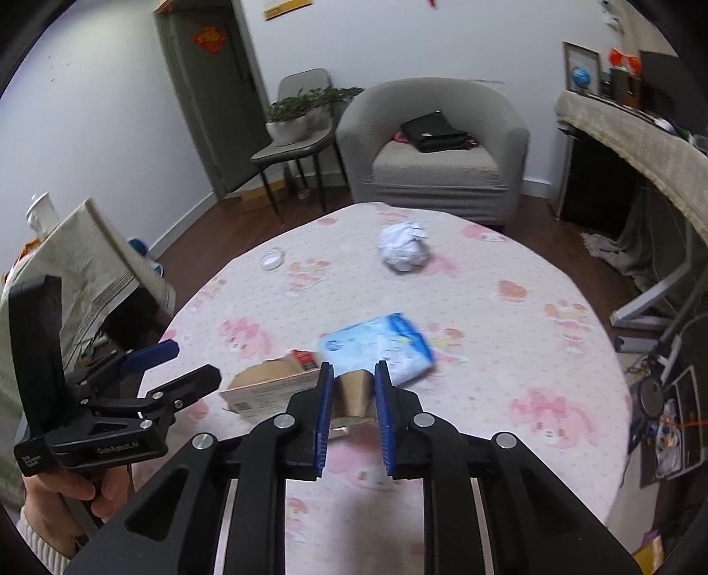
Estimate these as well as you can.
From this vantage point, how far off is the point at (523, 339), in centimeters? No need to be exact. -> 19 cm
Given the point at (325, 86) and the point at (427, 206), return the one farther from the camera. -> The point at (325, 86)
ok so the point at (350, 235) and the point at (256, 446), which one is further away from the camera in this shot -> The point at (350, 235)
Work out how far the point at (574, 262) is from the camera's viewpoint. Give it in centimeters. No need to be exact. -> 87 cm
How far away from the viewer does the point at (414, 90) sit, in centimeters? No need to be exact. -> 102 cm
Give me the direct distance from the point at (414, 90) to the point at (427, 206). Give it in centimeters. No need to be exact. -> 67 cm
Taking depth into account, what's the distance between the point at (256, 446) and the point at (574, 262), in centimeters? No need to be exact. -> 128 cm
